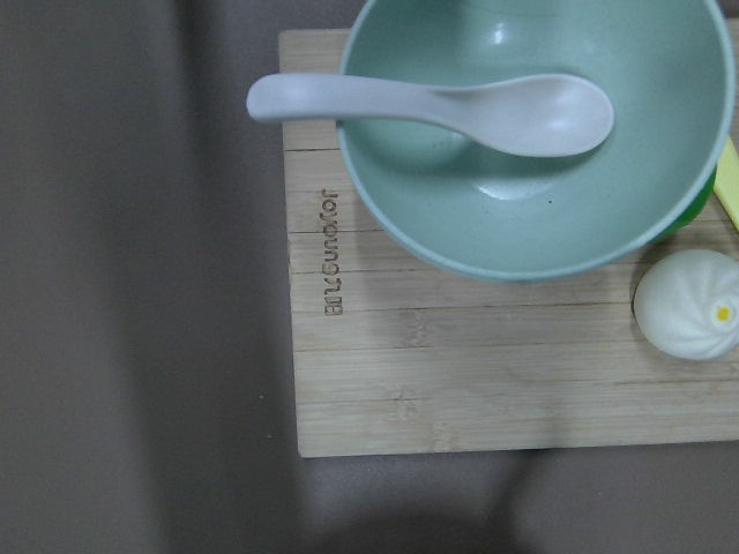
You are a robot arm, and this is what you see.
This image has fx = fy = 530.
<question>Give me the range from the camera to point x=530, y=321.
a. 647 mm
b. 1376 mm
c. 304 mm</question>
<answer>c</answer>
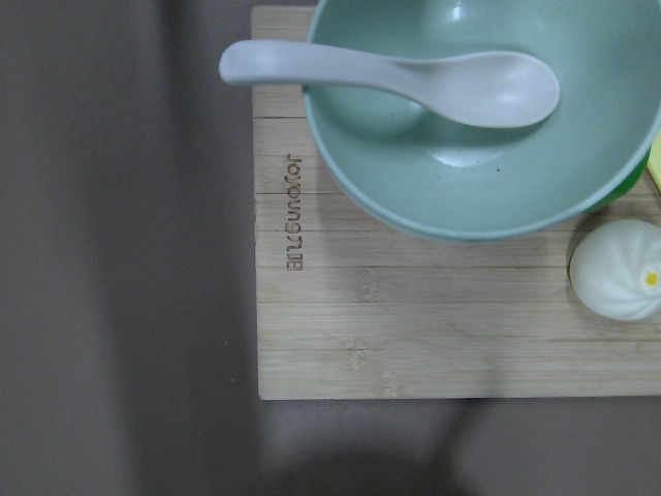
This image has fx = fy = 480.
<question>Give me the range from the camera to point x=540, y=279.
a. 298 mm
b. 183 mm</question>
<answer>a</answer>
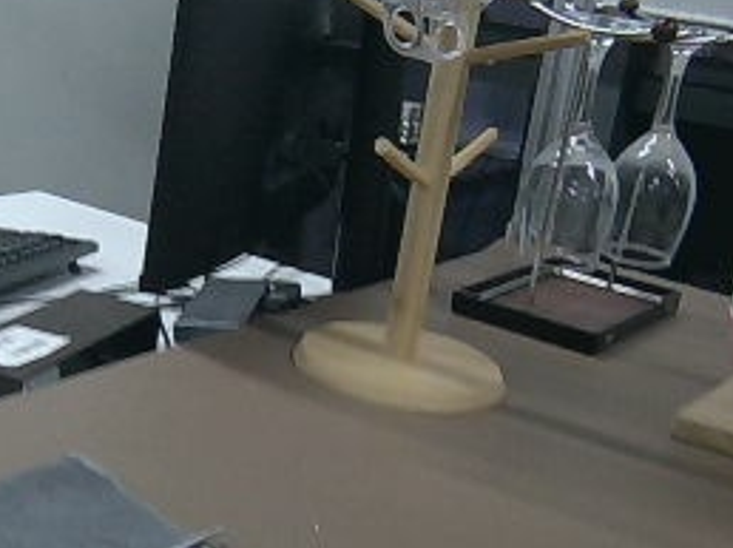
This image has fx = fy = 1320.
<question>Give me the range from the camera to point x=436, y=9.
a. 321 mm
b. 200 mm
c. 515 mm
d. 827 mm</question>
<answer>d</answer>
